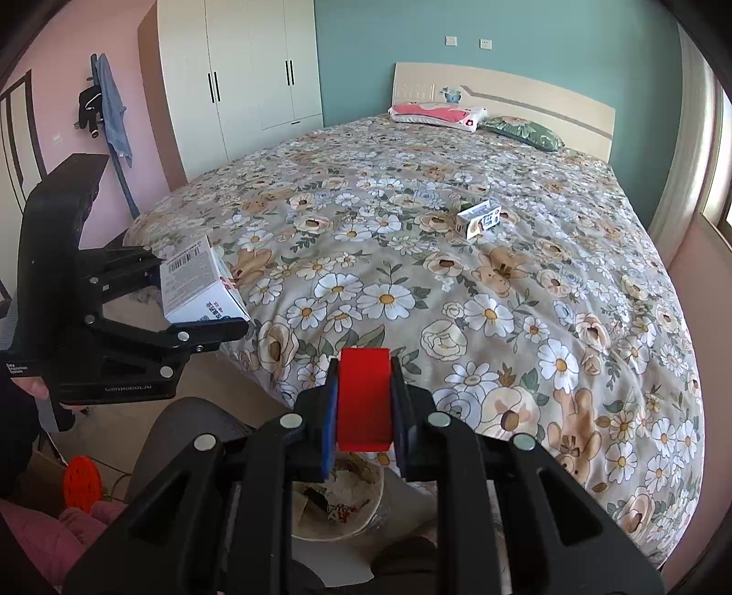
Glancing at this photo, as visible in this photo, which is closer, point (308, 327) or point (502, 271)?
point (308, 327)

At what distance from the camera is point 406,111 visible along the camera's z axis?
161.9 cm

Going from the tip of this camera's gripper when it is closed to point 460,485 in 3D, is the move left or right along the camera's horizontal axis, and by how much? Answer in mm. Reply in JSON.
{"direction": "right", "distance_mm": 21}

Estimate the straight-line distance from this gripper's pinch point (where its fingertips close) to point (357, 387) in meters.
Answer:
0.03

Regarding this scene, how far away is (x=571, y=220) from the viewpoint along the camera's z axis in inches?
24.51

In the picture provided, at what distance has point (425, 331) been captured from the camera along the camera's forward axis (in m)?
0.37

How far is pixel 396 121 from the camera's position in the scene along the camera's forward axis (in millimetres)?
1678

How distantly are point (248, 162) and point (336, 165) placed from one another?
1.557 feet

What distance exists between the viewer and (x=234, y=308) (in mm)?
167

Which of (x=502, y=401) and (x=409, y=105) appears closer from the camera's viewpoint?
(x=502, y=401)

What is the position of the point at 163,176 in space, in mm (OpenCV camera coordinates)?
(-1854, -1148, 1944)

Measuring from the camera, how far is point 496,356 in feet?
1.07

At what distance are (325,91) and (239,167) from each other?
2.04m

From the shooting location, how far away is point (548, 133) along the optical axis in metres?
1.25

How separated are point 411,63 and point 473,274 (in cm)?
224.9

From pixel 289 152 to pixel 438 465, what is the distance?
4.493 feet

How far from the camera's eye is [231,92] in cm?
160.3

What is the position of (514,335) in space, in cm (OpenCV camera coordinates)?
(21.1, 5.0, 34.9)

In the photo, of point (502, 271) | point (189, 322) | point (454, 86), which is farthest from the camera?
point (454, 86)

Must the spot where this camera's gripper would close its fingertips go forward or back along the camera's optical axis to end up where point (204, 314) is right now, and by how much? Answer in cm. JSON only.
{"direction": "forward", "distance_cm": 2.4}

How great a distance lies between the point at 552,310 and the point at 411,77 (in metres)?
2.28

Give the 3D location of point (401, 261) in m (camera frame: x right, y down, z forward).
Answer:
(0.069, -0.067, 0.487)

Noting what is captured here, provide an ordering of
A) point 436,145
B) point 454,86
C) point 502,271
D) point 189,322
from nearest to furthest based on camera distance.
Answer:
1. point 189,322
2. point 502,271
3. point 436,145
4. point 454,86

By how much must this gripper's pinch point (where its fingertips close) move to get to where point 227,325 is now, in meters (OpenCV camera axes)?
(-0.088, -0.020, 0.037)

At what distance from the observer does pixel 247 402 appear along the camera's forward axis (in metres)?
0.84

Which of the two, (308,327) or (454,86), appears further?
(454,86)

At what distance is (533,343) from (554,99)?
205.0 centimetres
